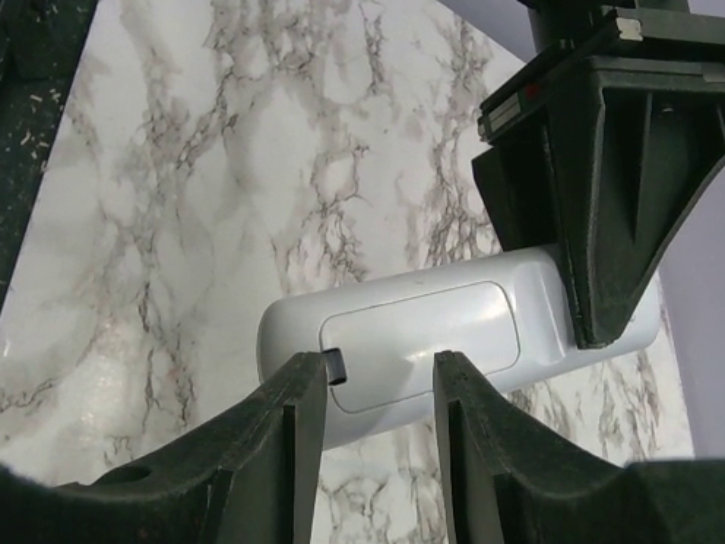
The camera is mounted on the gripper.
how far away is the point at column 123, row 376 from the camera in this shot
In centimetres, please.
32
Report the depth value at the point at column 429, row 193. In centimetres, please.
53
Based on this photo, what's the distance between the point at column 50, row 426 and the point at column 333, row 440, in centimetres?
21
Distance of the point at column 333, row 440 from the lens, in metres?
0.16
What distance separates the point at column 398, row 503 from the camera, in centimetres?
40
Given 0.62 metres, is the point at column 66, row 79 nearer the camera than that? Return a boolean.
True
